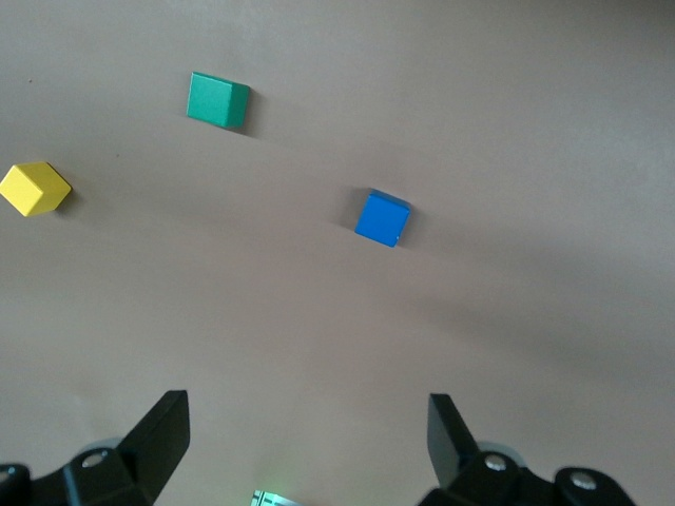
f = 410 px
Query: In a mirror-image copy of this picture, where would the yellow cube @ column 34, row 189 be relative to the blue cube @ column 380, row 220: right or left?
Result: right
Query: Suppose the green cube @ column 218, row 100 gets nudged to the right in the picture; would it end up more centred?
Result: yes
Query: To place a cup beside the blue cube @ column 380, row 220 on the side away from the yellow cube @ column 34, row 189, should it go right or left of the blue cube @ column 380, row 220 in the image?
Result: right
